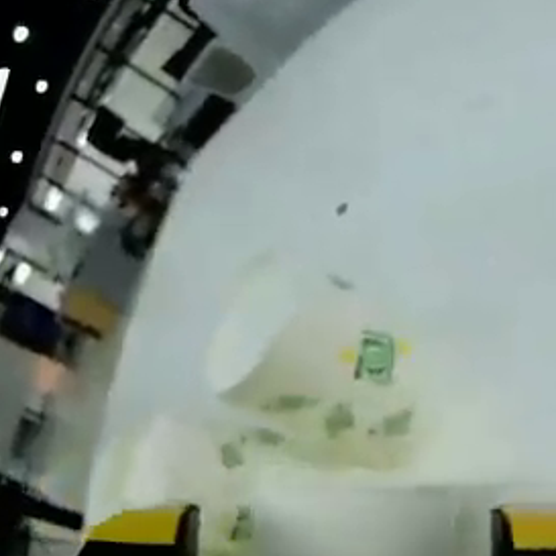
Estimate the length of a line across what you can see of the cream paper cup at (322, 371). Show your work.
Actual span ≈ 5.1 cm
Edges: (276, 430), (372, 311)
Span in the image = √((372 − 276)² + (430 − 311)²) = 153 px
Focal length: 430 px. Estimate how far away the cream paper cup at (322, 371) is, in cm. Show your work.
Distance from the camera = focal length × actual span / span in the image = 430 × 5.1 / 153 = 14.3 cm
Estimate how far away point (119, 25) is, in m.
3.803
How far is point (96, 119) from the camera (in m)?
3.546
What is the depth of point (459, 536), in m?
0.138
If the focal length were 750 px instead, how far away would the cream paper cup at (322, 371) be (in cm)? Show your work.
Distance from the camera = focal length × actual span / span in the image = 750 × 5.1 / 153 = 25.0 cm
